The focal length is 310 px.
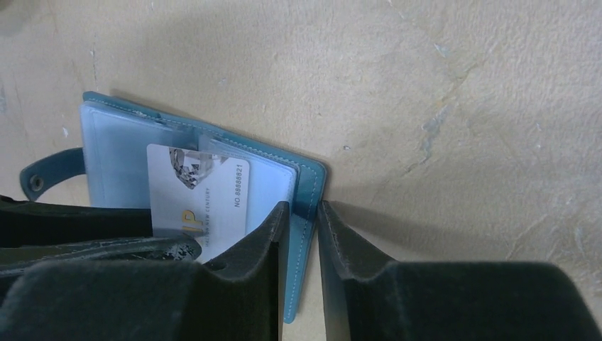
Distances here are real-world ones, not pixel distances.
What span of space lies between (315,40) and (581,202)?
0.114 meters

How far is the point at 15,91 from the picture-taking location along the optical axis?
24.4 centimetres

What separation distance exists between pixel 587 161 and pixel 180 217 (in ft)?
0.568

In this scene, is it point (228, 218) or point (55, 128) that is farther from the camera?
point (55, 128)

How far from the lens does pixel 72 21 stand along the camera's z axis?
0.618 ft

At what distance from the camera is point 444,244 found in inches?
5.17

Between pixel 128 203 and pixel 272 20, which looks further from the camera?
pixel 128 203

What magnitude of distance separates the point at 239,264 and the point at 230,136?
9.4 centimetres

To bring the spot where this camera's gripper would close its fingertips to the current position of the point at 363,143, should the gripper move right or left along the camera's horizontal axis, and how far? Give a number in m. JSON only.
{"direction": "right", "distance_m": 0.026}

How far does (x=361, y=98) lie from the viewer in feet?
0.415

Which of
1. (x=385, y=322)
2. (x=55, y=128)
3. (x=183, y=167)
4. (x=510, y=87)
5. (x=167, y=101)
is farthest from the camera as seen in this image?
(x=55, y=128)

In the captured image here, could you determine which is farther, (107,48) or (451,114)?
(107,48)

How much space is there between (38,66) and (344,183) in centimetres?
23.9

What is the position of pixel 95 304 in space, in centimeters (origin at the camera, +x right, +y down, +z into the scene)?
(-2.2, 1.3, 3.1)

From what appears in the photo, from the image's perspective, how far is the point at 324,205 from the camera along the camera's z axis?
0.136 metres

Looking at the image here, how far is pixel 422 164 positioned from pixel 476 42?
0.047 m

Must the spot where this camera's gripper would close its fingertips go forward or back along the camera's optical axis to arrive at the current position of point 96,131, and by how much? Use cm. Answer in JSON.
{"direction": "forward", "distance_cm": 2.8}

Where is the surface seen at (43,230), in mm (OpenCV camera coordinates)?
(-129, 27, 150)

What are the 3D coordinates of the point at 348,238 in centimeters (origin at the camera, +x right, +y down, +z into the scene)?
(1.3, 1.9, 9.6)

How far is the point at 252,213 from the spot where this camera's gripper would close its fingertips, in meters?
0.029

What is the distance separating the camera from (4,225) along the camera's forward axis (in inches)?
5.57

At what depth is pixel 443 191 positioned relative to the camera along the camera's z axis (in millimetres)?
124

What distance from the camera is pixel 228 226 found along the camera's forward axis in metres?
0.165

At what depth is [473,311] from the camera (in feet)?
0.101

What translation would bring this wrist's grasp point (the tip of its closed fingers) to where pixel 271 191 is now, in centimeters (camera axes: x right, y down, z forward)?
(-1.6, -0.7, 0.2)

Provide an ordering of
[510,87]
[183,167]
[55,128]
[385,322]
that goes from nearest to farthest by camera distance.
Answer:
[385,322] → [510,87] → [183,167] → [55,128]

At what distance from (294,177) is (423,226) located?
0.062 m
